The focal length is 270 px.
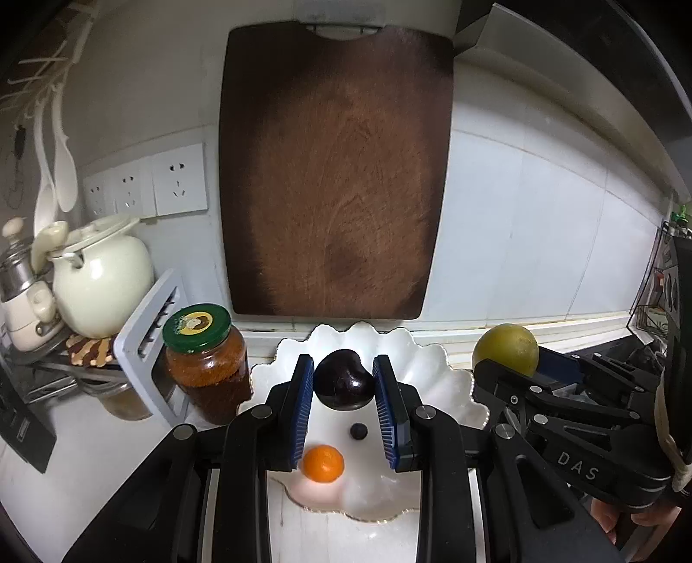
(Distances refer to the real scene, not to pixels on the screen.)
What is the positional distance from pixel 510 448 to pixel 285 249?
30.1 cm

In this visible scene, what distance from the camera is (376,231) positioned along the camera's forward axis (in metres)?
0.31

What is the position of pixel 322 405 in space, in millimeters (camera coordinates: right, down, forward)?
(-28, 148, 333)

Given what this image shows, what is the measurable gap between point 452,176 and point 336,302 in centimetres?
22.8

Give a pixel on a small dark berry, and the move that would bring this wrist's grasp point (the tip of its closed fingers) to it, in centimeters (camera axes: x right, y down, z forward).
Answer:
(358, 430), offset (1.8, 12.9, 16.1)

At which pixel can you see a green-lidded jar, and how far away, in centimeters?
(205, 362), 24.4 centimeters

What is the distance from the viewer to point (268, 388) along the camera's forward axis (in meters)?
0.30

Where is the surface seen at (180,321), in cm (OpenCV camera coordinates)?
(-18.2, 3.0, 25.7)

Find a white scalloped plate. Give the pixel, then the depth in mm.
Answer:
(423, 363), 364 mm

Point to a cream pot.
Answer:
(101, 287)

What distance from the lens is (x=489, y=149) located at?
28.1cm

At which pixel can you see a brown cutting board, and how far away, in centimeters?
[334, 173], 27.2 centimeters

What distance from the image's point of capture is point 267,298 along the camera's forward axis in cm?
34.5

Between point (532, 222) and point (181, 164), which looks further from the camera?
point (532, 222)

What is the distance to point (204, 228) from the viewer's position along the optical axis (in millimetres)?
319

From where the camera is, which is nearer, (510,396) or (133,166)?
(510,396)

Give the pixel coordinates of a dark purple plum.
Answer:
(344, 380)

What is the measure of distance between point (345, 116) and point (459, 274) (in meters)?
0.28

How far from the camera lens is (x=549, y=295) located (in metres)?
0.41

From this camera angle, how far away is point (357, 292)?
347 millimetres

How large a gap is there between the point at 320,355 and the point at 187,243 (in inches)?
9.88

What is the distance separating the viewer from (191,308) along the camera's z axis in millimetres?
278

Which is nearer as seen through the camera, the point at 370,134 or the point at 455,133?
the point at 370,134
